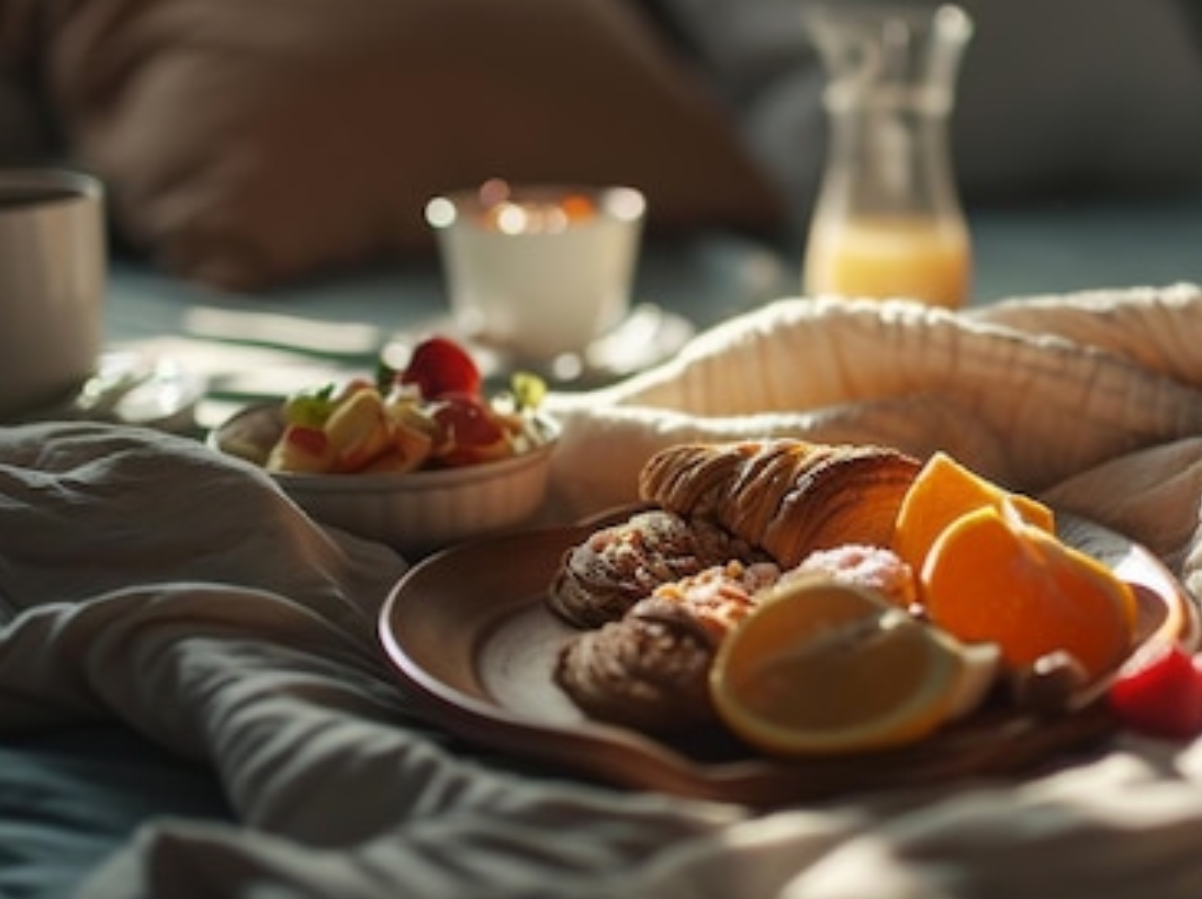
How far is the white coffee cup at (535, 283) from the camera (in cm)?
142.8
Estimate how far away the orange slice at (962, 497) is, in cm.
88.7
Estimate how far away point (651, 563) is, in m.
0.915
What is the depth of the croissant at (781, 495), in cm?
92.3
